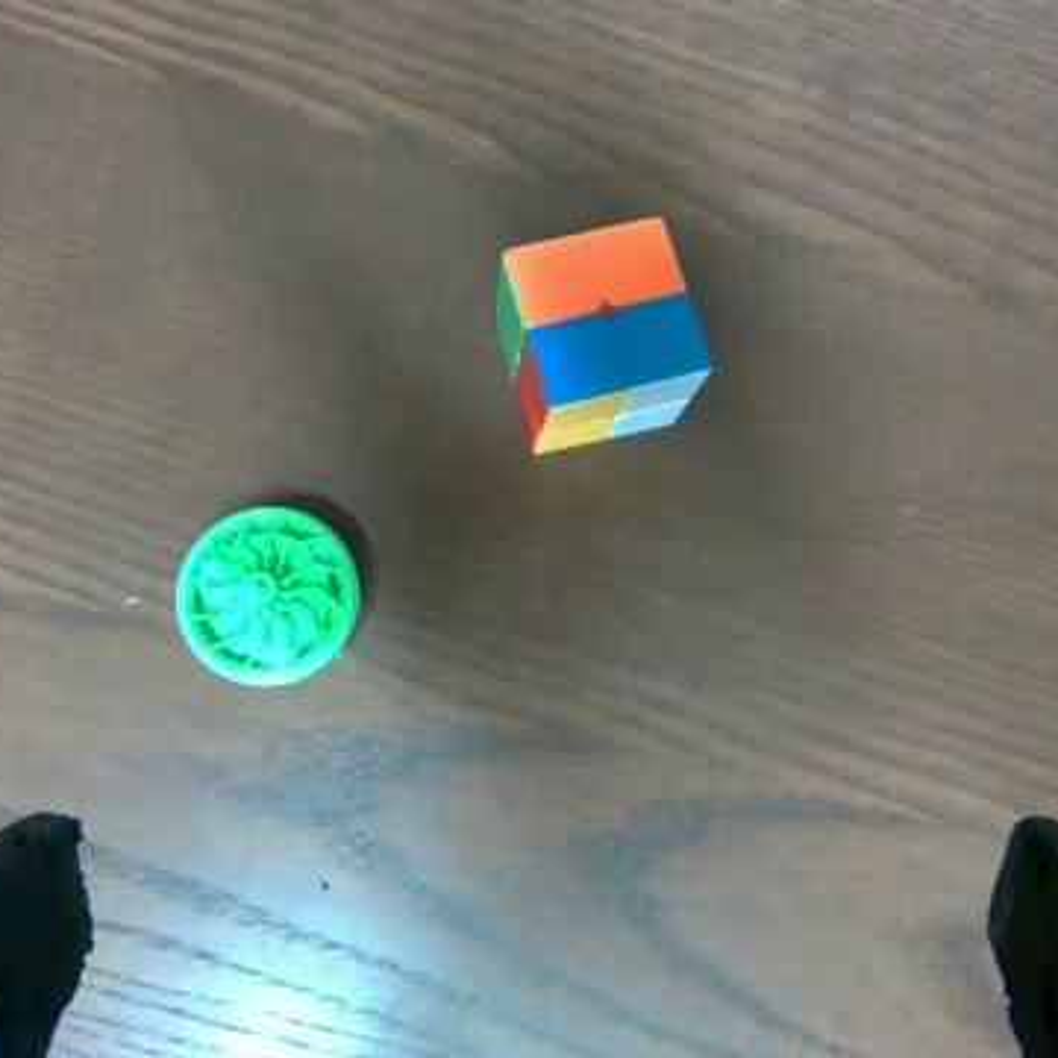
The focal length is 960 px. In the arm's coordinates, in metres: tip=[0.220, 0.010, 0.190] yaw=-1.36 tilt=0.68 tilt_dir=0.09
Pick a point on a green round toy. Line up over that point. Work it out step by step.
Green round toy: pixel (271, 598)
Where the gripper would land: (458, 783)
Offset right in the image ~ -0.055 m
Offset up in the image ~ 0.052 m
Image right, in the arm's axes = (cos(yaw), sin(yaw)) = (cos(-1.36), sin(-1.36)) = (0.209, -0.978)
Image up, in the arm's axes = (-sin(yaw), cos(yaw)) = (0.978, 0.209)
Move = offset right * image right + offset up * image up = -0.055 * (0.209, -0.978) + 0.052 * (0.978, 0.209) = (0.039, 0.065) m
Target = tip + move = (0.220, 0.010) + (0.039, 0.065) = (0.259, 0.075) m
Length of the move = sqrt(0.039**2 + 0.065**2) = 0.076 m
Lined up before moving (within 0.02 m)? 0.076 >= 0.02, so no
